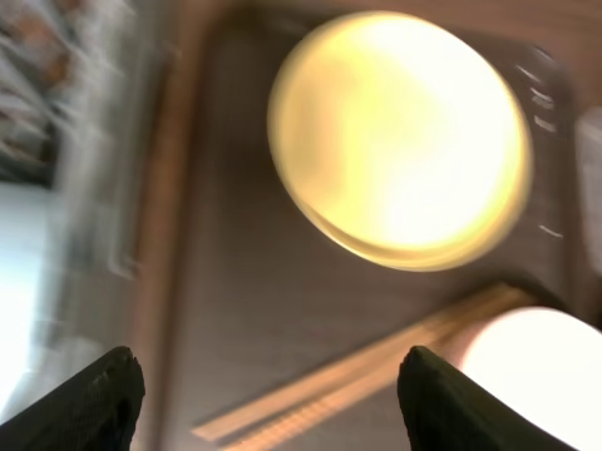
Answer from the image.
viewer distance to the spot at pixel (x=35, y=40) ... 256 millimetres
camera-to-spot at pixel (x=438, y=321) distance ... 294 millimetres
depth at the spot at pixel (x=201, y=203) ... 274 millimetres
the spot at pixel (x=201, y=203) distance from the spot at pixel (x=438, y=321) ... 184 millimetres
the spot at pixel (x=226, y=201) depth estimate ... 278 millimetres
viewer distance to the spot at pixel (x=270, y=365) ... 266 millimetres
the spot at pixel (x=226, y=201) to the spot at pixel (x=35, y=40) straight line ... 166 millimetres
